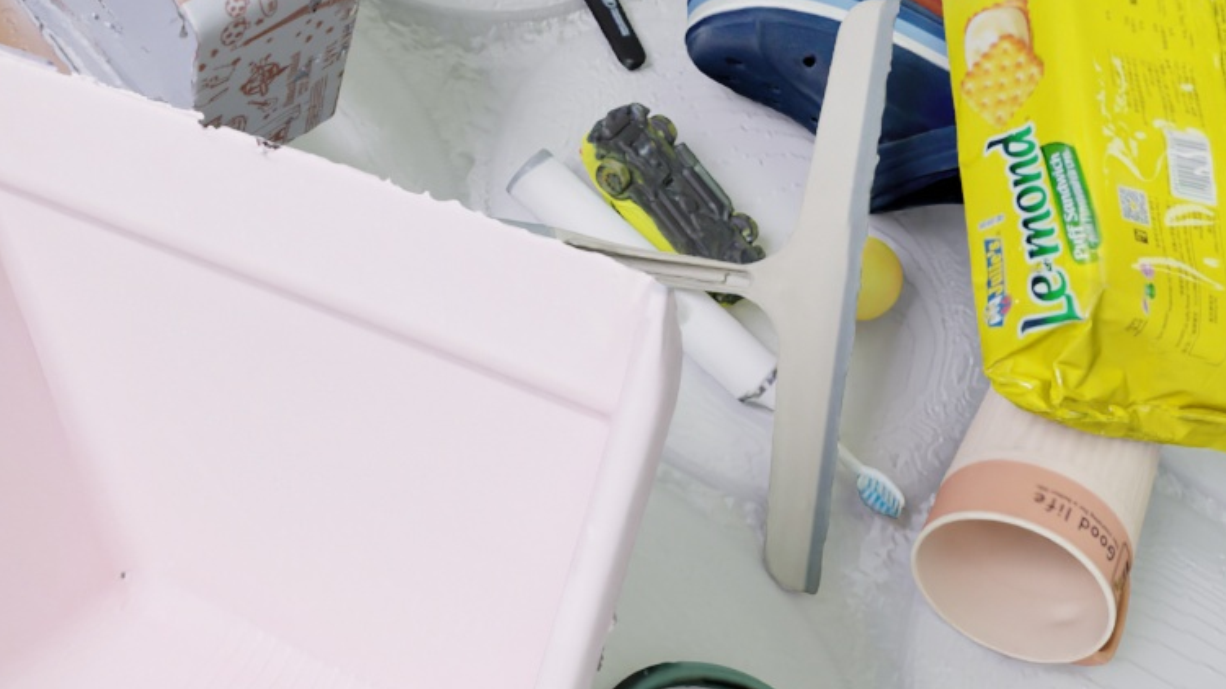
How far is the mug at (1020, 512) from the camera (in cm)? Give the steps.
Opposite edges: (1071, 429), (997, 653)
Actual size: about 10.2 cm
Size in pixels = sqrt((1071 - 997)^2 + (653 - 429)^2) = 236 px
Focal length: about 1500 px
Depth = focal length * actual size / size in pixels = 1500 * 10.2 / 236 = 64.8 cm
